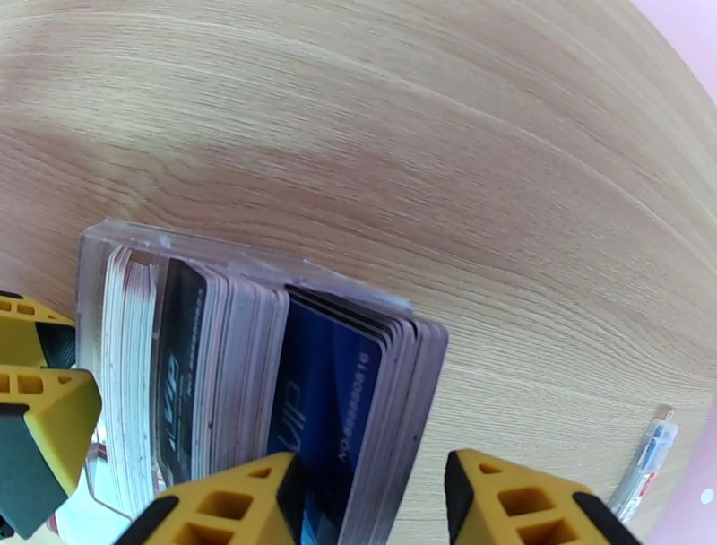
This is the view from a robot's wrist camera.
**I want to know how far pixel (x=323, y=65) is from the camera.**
I'd estimate 14.0 cm.

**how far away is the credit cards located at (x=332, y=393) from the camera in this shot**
Somewhere near 8.4 cm.

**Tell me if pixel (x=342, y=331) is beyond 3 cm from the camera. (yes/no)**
yes

